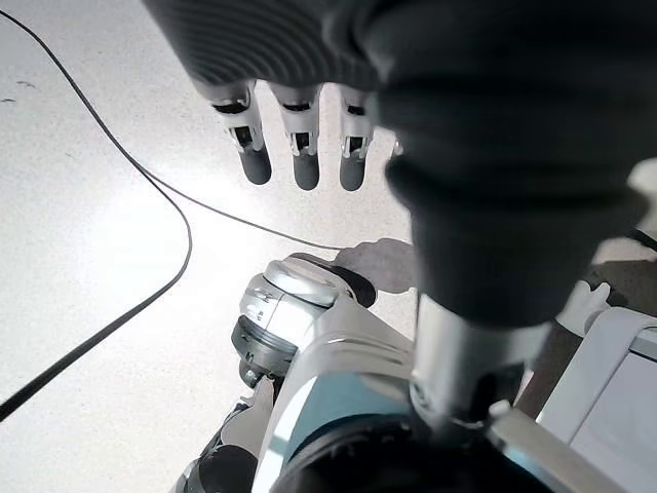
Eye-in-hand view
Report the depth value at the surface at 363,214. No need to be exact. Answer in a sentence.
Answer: The camera is 643 millimeters from the surface at 363,214.
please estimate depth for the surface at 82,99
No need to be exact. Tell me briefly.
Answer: About 590 millimeters.
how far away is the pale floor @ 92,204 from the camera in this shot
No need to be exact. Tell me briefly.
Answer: Close to 610 millimeters.
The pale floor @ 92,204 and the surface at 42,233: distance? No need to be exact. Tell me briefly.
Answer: Somewhere around 117 millimeters.
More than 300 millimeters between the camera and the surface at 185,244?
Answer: Yep
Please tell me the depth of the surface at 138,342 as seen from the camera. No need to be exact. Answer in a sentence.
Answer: I'd estimate 621 millimeters.
